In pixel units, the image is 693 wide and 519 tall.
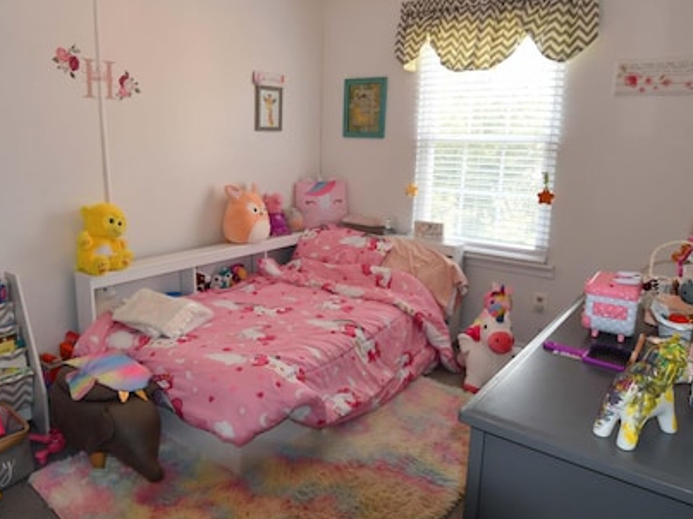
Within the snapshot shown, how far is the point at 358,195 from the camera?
3.88 metres

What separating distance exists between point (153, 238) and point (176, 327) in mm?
781

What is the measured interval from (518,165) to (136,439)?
2514 millimetres

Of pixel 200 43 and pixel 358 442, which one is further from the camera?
pixel 200 43

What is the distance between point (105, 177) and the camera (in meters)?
2.74

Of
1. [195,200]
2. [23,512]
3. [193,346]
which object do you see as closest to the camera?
[23,512]

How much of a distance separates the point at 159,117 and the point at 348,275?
142 cm

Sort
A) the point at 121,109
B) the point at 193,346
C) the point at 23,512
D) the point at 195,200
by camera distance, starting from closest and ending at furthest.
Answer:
the point at 23,512 < the point at 193,346 < the point at 121,109 < the point at 195,200

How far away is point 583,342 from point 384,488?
98cm

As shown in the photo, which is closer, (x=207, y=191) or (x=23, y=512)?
(x=23, y=512)

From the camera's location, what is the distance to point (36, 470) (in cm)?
214

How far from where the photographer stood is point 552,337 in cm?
160

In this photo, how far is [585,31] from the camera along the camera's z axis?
2837 mm

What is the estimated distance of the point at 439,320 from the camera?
3.07m

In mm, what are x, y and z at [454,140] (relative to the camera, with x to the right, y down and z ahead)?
(693, -771, 3422)

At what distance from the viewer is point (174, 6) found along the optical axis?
2901 millimetres

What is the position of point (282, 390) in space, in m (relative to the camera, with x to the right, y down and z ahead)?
(-0.24, 0.50, 2.05)

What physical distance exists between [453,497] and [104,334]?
5.42ft

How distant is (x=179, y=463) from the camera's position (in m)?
2.19

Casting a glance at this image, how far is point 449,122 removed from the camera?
11.2ft

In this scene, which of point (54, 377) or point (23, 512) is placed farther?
point (54, 377)

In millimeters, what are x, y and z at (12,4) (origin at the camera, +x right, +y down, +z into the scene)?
(-1460, -1119, 2270)

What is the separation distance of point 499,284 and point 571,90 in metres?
1.18
